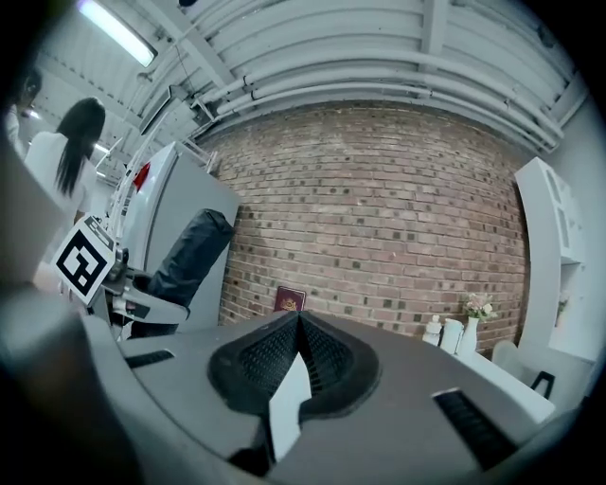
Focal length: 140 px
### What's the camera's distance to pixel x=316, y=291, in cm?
I'd say 74.3 cm.

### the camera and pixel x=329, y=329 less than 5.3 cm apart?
no

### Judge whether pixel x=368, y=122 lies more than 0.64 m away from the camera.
yes

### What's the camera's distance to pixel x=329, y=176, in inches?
33.2 in.

